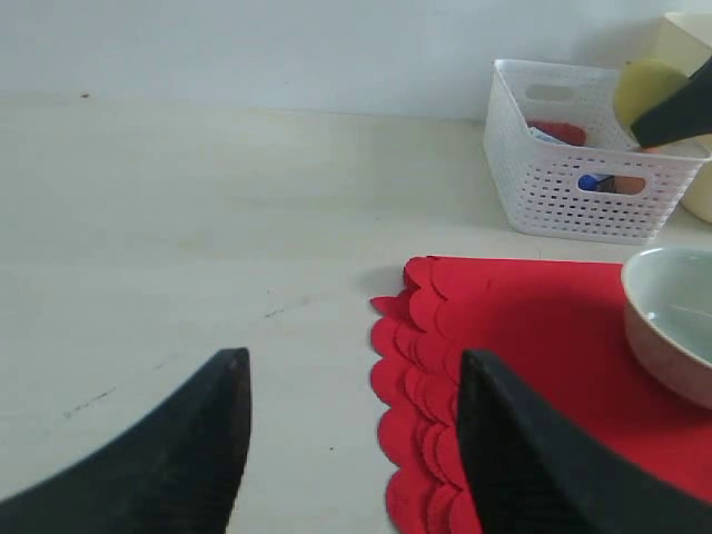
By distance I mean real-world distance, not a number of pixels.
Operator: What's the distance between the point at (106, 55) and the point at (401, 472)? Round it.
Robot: 56 cm
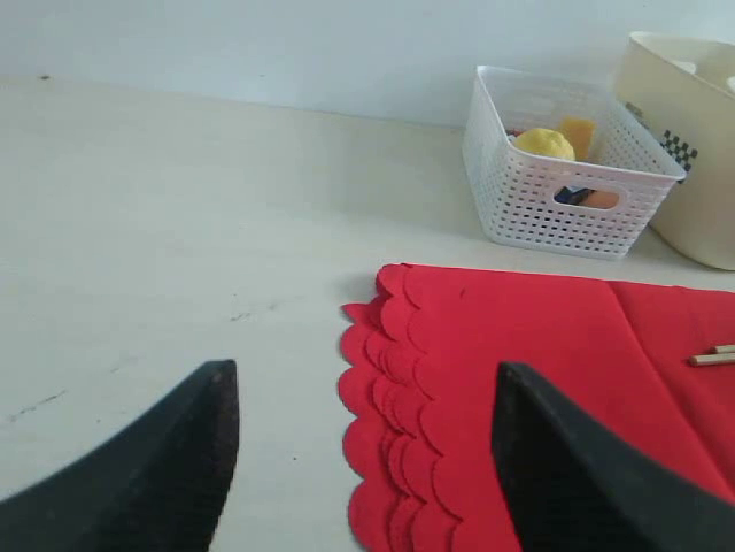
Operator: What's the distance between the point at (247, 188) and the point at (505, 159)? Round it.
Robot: 22 cm
